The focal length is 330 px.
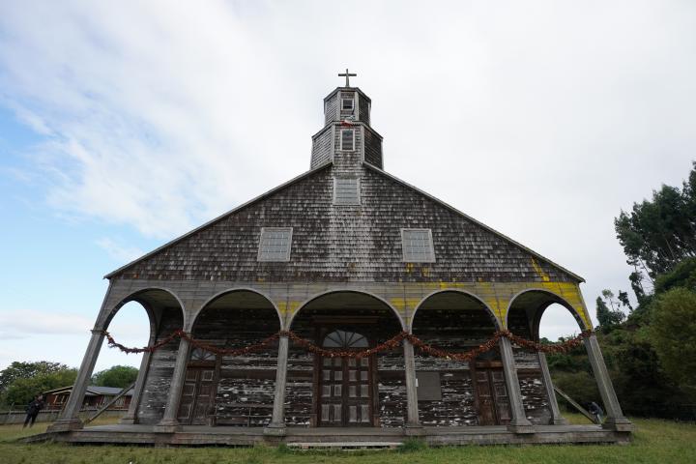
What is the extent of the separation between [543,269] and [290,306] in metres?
8.37

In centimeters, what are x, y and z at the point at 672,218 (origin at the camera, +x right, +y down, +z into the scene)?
(4828, -194, 4981)

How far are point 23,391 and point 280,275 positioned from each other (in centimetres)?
6436

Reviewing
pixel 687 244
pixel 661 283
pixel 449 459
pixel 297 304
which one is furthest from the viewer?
pixel 687 244

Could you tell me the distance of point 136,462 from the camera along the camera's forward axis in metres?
7.00

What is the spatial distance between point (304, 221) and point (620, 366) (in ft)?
72.2

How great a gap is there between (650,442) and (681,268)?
41296 mm

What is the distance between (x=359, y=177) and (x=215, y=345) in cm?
850

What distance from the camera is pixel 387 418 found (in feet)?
37.4

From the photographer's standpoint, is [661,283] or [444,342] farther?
[661,283]

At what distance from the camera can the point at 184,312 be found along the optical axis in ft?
33.8

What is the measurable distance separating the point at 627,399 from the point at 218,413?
2344 centimetres

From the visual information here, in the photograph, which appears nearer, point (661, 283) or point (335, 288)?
point (335, 288)

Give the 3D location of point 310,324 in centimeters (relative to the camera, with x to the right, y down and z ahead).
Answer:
(-141, 349, 1266)

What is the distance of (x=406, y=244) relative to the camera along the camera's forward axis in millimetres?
11695

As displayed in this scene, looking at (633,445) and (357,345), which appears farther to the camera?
(357,345)

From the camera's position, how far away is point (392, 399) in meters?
11.6

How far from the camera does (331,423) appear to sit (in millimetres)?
11336

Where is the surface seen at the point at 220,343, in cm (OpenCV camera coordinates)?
(-473, 416, 1246)

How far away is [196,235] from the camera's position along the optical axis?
38.7 feet

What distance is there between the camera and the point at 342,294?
11258 mm

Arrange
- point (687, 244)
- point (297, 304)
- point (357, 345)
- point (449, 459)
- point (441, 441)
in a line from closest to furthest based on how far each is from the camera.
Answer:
point (449, 459)
point (441, 441)
point (297, 304)
point (357, 345)
point (687, 244)

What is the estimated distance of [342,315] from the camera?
1259 centimetres
